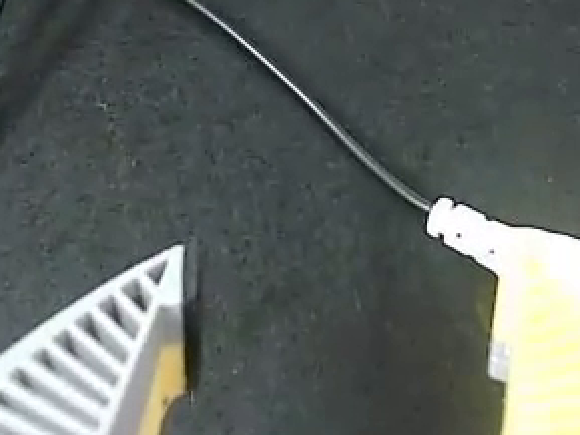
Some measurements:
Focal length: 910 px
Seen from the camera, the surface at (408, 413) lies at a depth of 7.6 in.
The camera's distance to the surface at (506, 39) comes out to 8.8 in.
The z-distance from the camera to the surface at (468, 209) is 8.2 in.
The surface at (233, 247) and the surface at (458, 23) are 3.1 in apart.
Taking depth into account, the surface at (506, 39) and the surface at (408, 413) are 3.7 in apart.
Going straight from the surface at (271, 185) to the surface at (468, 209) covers 1.8 in.
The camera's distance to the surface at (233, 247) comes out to 8.2 in.
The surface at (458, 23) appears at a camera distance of 8.9 in.
